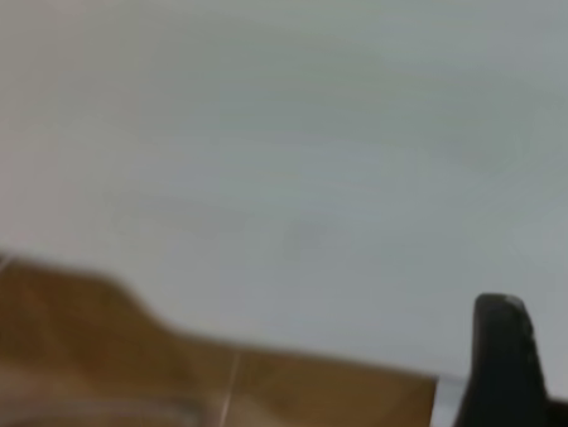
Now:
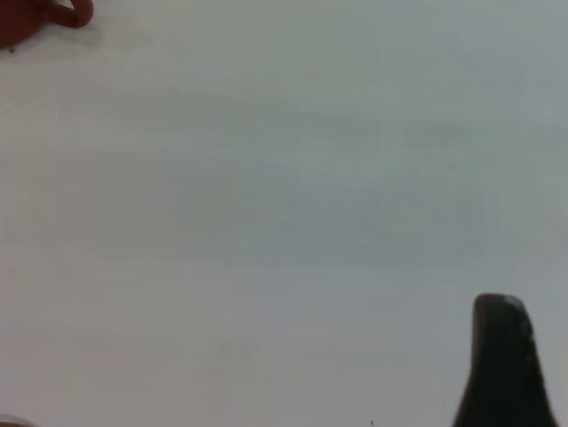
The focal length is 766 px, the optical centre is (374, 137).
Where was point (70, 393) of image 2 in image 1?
[150, 252]
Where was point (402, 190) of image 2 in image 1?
[483, 85]
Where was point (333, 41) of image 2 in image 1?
out of view
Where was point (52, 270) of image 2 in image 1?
[136, 135]
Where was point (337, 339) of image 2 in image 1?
[405, 228]
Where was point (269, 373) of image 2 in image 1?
[337, 253]
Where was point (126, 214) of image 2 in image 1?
[208, 85]
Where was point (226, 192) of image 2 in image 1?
[306, 73]
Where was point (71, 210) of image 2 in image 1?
[155, 77]
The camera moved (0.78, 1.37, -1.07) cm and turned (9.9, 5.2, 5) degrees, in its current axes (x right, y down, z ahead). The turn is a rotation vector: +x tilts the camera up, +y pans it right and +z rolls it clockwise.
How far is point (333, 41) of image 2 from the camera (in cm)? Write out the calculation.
Match in image 1: out of view, so can't triangulate
Estimated depth ≈ 56.6 cm
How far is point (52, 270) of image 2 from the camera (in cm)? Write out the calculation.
Match in image 1: (136, 135)
Lens distortion: small
With the camera's turn undone = (136, 135) rotated by (-9.9, -5.2, -5) degrees = (59, 296)
Shift in y = 296 - 270 = 26 px
Pixels from centre = 296 - 137 = 159 px
Depth = (focal length · move down - pixels from centre · move ahead) / shift = (766 · 1.37 - 159 · (-1.07)) / 26 = (1049.42 - (-170.13)) / 26 = 1219.55 / 26 = 46.9 cm
